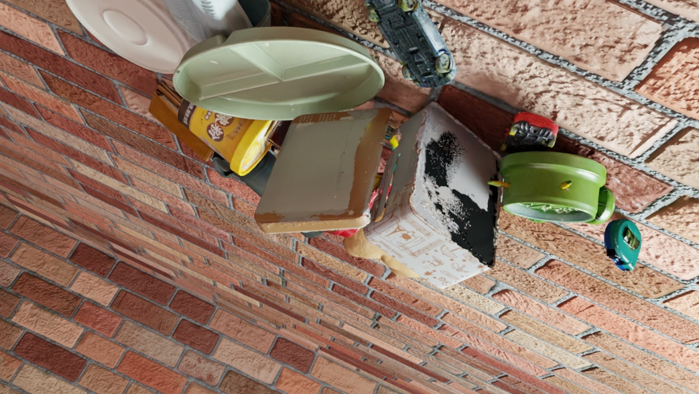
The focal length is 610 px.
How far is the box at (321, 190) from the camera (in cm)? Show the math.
Edge pixels: (256, 207), (500, 207)
Actual span: about 27.6 cm
Apparent span = 500 - 256 = 244 px
Distance = focal length * actual span / apparent span = 610 * 27.6 / 244 = 69.0 cm
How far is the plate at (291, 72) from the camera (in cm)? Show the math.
Edge pixels: (173, 74), (383, 72)
Actual span: about 23.5 cm
Apparent span = sqrt((383 - 173)^2 + (74 - 72)^2) = 210 px
Distance = focal length * actual span / apparent span = 610 * 23.5 / 210 = 68.3 cm
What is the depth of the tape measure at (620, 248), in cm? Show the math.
Edge pixels: (622, 219), (622, 270)
Actual span: about 6.3 cm
Apparent span = 270 - 219 = 51 px
Distance = focal length * actual span / apparent span = 610 * 6.3 / 51 = 75.4 cm
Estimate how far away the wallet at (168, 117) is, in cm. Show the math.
Edge pixels: (153, 94), (213, 153)
Actual span: about 13.9 cm
Apparent span = sqrt((213 - 153)^2 + (153 - 94)^2) = 84 px
Distance = focal length * actual span / apparent span = 610 * 13.9 / 84 = 100.9 cm
